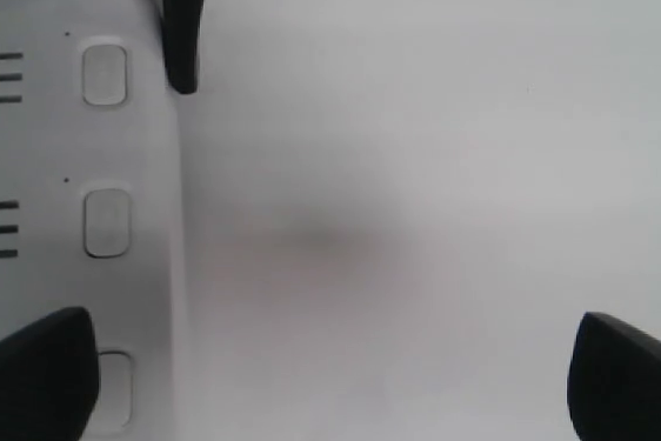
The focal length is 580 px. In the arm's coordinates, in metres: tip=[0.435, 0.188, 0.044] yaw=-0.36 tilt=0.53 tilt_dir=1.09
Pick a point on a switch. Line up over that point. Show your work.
Switch: at (109, 205)
Going straight down, the gripper lands at: (314, 360)
Gap right in the picture ≈ -0.056 m
Gap up in the picture ≈ 0.042 m
Picture right, in the arm's axes = (cos(yaw), sin(yaw)) = (cos(-0.36), sin(-0.36)) = (0.936, -0.352)
Picture up, in the arm's axes = (-sin(yaw), cos(yaw)) = (0.352, 0.936)
Move = gap right × picture right + gap up × picture up = -0.056 × (0.936, -0.352) + 0.042 × (0.352, 0.936) = (-0.038, 0.059) m
Goal = tip + move = (0.435, 0.188) + (-0.038, 0.059) = (0.397, 0.247) m
Distance to move = √((-0.038)² + 0.059²) = 0.070 m
Lined up before moving (within 0.02 m)? 0.070 ≥ 0.02, so no
